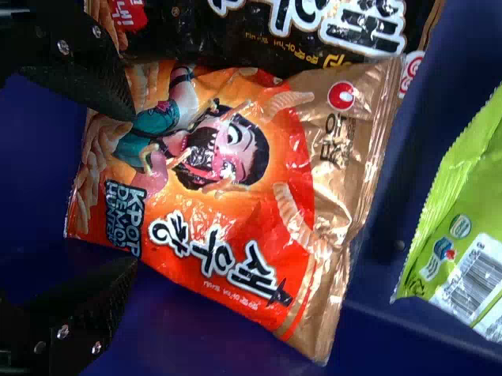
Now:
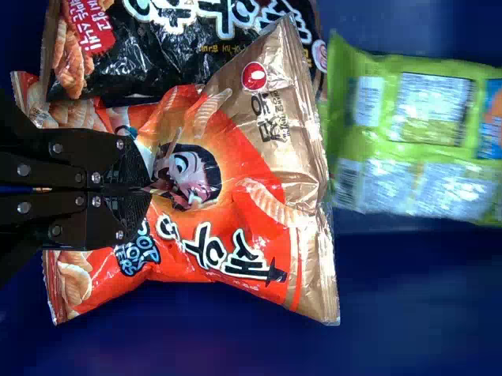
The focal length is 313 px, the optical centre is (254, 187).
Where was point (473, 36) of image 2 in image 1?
out of view
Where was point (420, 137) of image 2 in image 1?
out of view
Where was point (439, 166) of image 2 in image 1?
out of view
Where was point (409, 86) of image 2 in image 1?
out of view
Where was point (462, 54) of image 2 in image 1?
out of view
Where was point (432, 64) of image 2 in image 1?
out of view
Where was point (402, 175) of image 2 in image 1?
out of view
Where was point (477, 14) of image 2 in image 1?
out of view
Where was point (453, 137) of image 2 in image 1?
out of view
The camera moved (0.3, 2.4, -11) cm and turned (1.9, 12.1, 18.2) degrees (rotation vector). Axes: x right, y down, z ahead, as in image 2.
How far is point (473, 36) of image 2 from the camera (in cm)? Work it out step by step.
Same point in image 1: out of view, so can't triangulate
Depth by eye ≈ 29.9 cm
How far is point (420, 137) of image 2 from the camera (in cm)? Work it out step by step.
Same point in image 1: out of view, so can't triangulate
Depth by eye ≈ 26.7 cm
